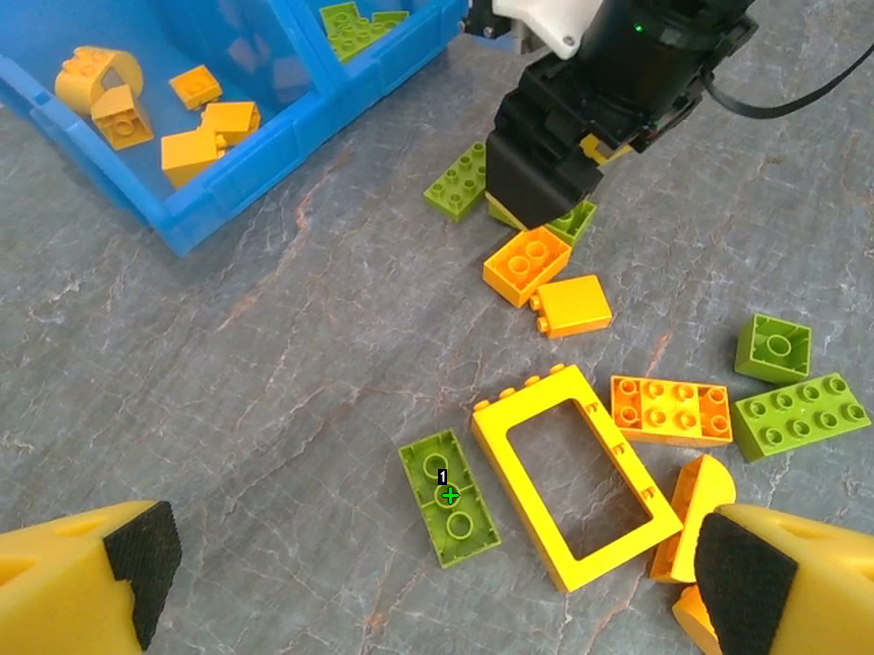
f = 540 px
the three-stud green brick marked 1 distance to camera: 28.0 cm
